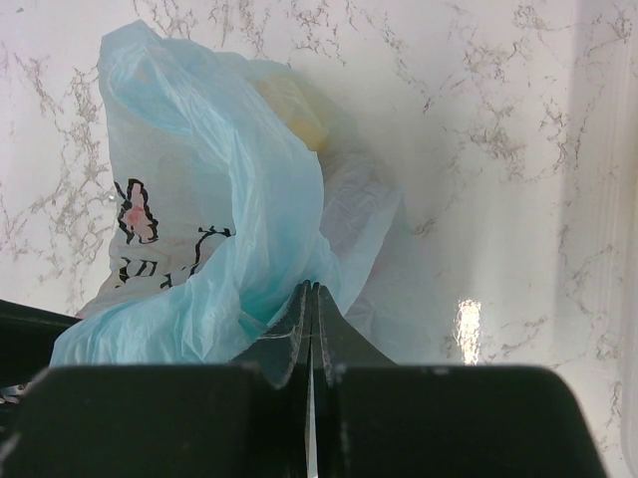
Query: How far away does pixel column 605, row 385 sit from the point where this was shot?
A) 8.6 centimetres
B) 27.9 centimetres
C) 15.5 centimetres
D) 4.8 centimetres
Result: B
Query: From this vantage point, how far off is pixel column 501, row 124?
A) 44.1 centimetres
B) 21.6 centimetres
C) 30.9 centimetres
D) 15.1 centimetres
Result: C
Query: What's nearer the camera in this picture, pixel column 505, row 58 or pixel column 123, row 190?
A) pixel column 123, row 190
B) pixel column 505, row 58
Result: A
Query: Is the separation between pixel column 604, row 49 and the camera under 10 centimetres?
A) No
B) Yes
Result: A
Query: Compare the depth of pixel column 465, row 288 and pixel column 81, row 370; which is closer to the camera?
A) pixel column 465, row 288
B) pixel column 81, row 370
Result: B
Query: Using depth, how far is pixel column 605, row 385 from pixel column 123, row 190?
A) 16.8 centimetres
B) 35.0 centimetres
Result: B
